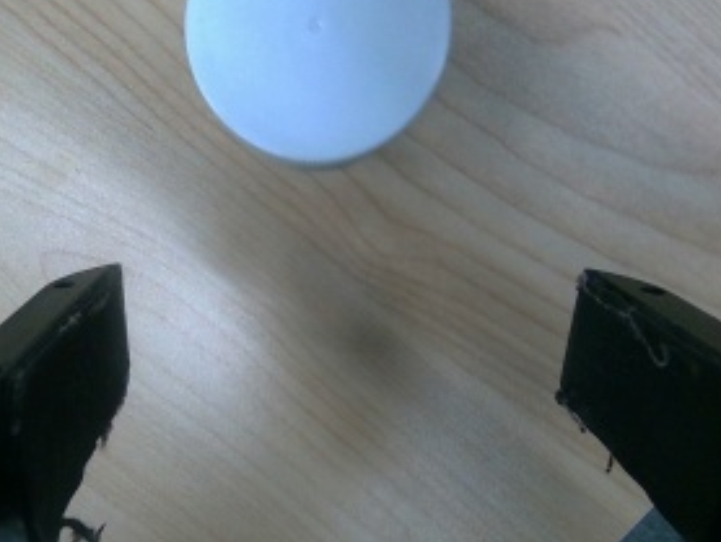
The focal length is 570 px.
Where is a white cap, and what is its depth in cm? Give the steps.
Position in the image: (320, 50)
Edge pixels: (190, 63), (444, 63)
Size in pixels = 444 − 190 = 254 px
Real size ≈ 3.8 cm
Distance = focal length × real size / size in pixels = 570 × 3.8 / 254 = 8.5 cm
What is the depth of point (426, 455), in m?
0.150
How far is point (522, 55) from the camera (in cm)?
13.3
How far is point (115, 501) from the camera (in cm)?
15.7
